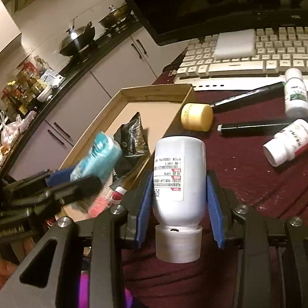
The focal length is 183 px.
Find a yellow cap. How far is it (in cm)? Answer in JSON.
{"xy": [196, 116], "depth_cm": 25.1}
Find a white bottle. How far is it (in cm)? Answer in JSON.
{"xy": [180, 178], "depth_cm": 10.2}
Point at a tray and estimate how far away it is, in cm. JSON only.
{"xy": [152, 92], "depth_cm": 36.9}
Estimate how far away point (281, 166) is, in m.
0.18
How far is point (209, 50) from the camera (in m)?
0.36
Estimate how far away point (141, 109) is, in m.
0.39
